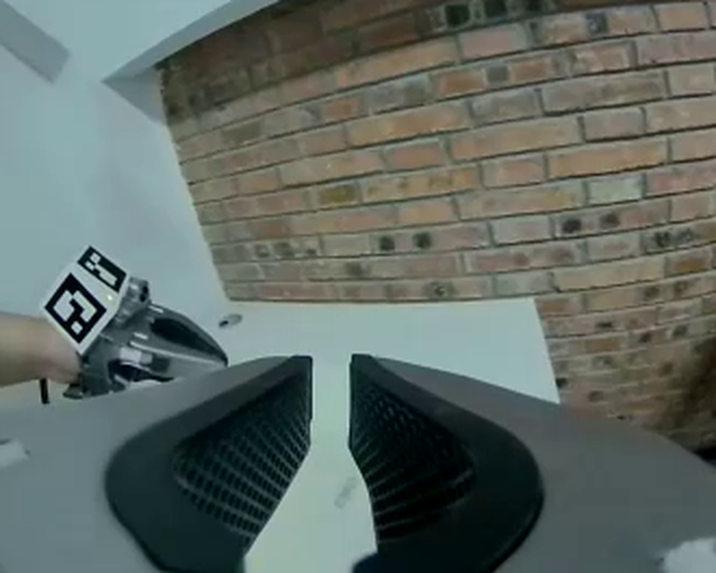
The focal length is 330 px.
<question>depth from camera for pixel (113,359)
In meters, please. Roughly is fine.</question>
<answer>around 0.28 m</answer>
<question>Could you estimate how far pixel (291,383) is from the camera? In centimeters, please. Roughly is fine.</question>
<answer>around 11 cm</answer>
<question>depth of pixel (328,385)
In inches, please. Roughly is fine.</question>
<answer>around 24 in</answer>
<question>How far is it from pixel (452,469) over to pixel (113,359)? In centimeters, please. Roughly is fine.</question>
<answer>around 33 cm</answer>
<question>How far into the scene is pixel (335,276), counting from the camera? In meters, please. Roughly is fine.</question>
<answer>around 0.77 m</answer>
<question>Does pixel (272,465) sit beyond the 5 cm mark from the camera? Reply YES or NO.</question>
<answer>YES</answer>
